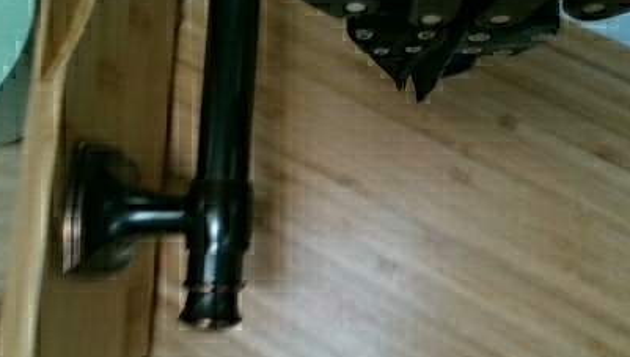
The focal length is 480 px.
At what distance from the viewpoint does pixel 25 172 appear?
0.567 ft

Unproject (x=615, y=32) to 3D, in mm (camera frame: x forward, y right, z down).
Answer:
(257, 160, -78)

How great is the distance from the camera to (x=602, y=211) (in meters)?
0.249

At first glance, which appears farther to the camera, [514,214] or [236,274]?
[514,214]

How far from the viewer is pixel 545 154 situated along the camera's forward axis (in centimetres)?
25.4

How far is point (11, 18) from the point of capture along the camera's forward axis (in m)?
0.273

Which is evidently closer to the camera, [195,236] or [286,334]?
[195,236]

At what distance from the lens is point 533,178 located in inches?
9.98

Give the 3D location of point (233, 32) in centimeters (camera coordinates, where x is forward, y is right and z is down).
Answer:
(20.1, -3.4, -6.1)

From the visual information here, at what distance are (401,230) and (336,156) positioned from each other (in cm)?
5.3

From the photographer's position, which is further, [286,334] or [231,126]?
[286,334]

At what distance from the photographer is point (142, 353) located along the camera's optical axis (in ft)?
0.828

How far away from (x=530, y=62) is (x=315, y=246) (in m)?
0.152

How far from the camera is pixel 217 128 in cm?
19.7

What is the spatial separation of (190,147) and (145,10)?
2.95 inches

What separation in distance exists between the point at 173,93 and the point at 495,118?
0.180 meters

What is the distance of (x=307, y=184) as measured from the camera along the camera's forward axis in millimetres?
266

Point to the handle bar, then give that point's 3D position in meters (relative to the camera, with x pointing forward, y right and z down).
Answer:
(228,109), at (0.198, -0.035, -0.028)
